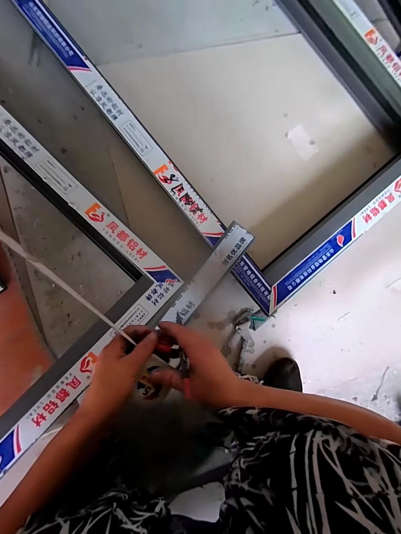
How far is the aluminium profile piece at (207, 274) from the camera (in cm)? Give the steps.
Edges: (238, 224), (152, 327)
Real span ≈ 24.8 cm
Span in pixels = √((238 - 152)² + (327 - 224)²) = 134 px
Focal length ≈ 230 px
Distance = focal length · real span / span in pixels = 230 · 24.8 / 134 = 42.6 cm
